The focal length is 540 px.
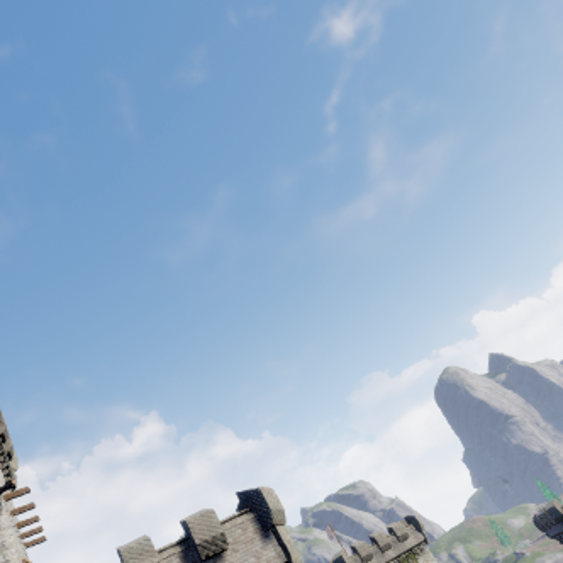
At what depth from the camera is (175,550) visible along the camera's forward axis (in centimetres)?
2227

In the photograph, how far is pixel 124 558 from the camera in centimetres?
2118

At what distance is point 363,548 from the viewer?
5558 cm

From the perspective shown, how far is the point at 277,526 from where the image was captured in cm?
2393

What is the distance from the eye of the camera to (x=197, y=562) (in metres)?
22.2

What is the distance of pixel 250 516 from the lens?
2404cm
